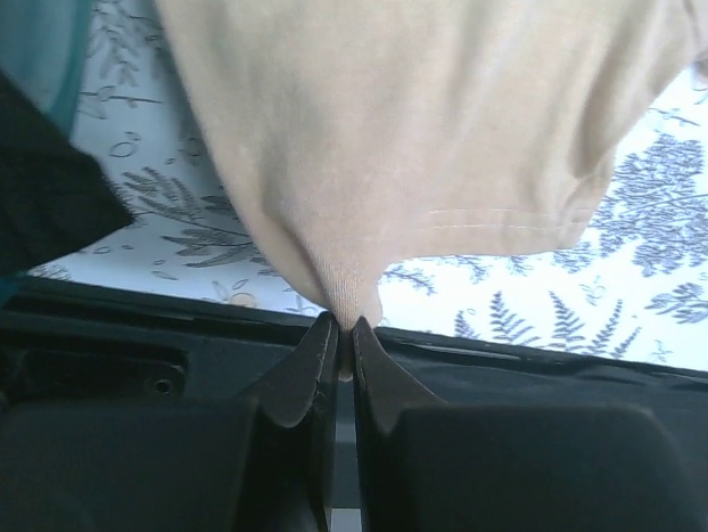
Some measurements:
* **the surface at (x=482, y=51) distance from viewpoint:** 15.7 cm.
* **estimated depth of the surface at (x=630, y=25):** 16.4 cm.
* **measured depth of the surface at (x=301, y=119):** 15.9 cm.
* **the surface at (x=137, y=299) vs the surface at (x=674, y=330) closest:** The surface at (x=137, y=299).
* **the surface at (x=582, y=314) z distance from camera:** 23.1 cm.
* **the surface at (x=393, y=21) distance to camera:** 14.9 cm.
